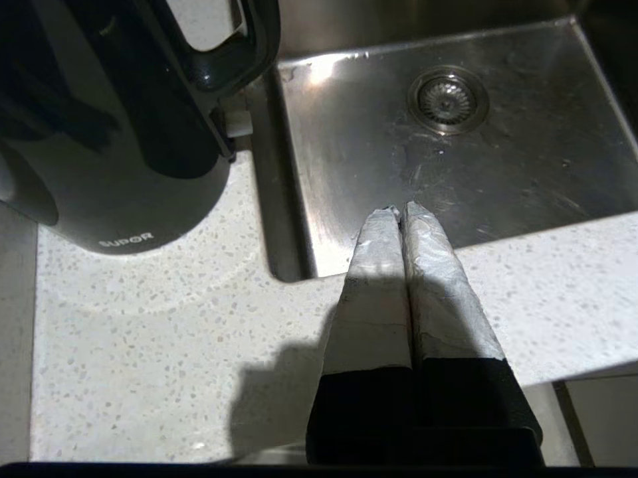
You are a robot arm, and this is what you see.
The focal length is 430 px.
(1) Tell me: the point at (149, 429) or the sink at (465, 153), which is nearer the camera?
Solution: the point at (149, 429)
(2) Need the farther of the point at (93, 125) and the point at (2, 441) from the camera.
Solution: the point at (2, 441)
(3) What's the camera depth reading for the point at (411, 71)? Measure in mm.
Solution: 615 mm
